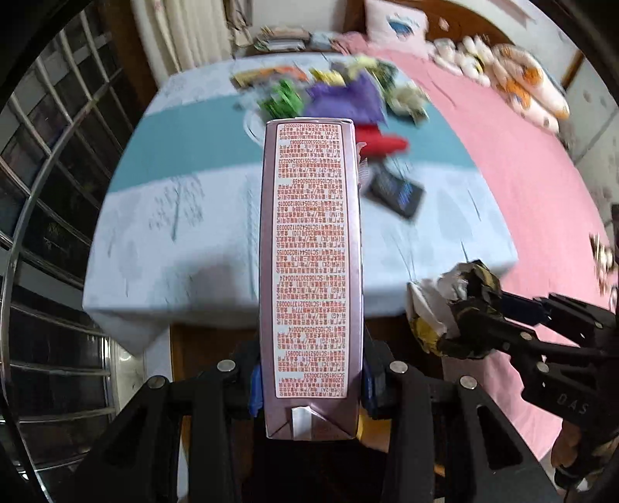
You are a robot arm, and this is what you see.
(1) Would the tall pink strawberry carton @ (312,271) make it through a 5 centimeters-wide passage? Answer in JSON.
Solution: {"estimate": true}
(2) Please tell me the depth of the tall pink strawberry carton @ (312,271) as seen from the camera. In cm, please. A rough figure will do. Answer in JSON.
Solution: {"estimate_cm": 8}
